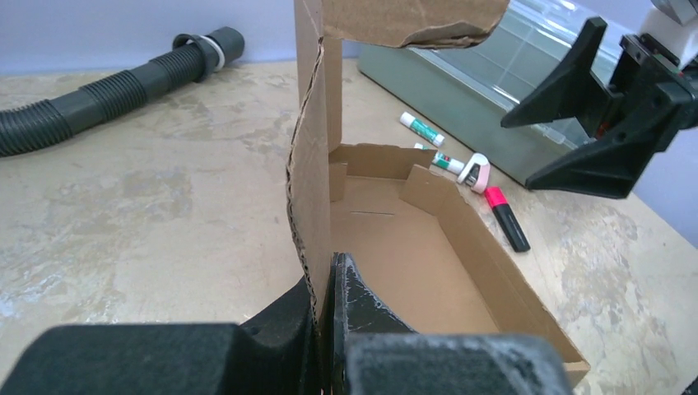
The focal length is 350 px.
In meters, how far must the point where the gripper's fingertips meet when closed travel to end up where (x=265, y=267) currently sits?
0.256

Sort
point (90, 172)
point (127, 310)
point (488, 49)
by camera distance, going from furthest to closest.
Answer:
point (488, 49) → point (90, 172) → point (127, 310)

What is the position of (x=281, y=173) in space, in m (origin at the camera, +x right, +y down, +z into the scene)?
(-0.097, -0.037, 0.473)

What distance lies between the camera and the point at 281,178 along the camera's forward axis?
0.468 metres

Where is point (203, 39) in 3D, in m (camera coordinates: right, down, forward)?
(-0.225, -0.240, 0.523)

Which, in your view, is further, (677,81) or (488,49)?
(488,49)

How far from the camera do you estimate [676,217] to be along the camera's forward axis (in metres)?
0.637

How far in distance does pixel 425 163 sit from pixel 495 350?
0.470 m

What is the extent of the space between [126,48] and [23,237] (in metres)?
0.339

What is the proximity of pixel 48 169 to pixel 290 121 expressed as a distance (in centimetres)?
30.2

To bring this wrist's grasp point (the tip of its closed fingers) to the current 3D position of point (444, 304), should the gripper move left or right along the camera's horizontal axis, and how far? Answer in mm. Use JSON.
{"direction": "right", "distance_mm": 103}

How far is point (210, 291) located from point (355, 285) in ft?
0.948

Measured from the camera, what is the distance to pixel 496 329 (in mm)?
357

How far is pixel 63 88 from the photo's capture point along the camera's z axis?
0.476 meters

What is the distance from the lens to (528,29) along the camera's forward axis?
1.502 ft

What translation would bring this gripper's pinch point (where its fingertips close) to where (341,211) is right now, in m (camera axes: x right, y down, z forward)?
(-0.009, -0.010, 0.301)

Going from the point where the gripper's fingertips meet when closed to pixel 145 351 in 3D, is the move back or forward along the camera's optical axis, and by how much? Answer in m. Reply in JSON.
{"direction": "back", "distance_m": 0.115}

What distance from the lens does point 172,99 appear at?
51.4 cm

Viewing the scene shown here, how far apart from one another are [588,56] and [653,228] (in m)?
0.433

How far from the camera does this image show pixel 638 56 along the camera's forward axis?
287 millimetres

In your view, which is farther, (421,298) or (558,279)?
(558,279)

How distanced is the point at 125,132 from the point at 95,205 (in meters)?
0.118

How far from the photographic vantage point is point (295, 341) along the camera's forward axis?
0.225 feet

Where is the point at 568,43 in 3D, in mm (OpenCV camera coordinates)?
(269, -198, 439)

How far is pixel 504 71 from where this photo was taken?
497 mm

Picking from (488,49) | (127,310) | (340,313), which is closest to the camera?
(340,313)

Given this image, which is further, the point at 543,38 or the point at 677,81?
the point at 543,38
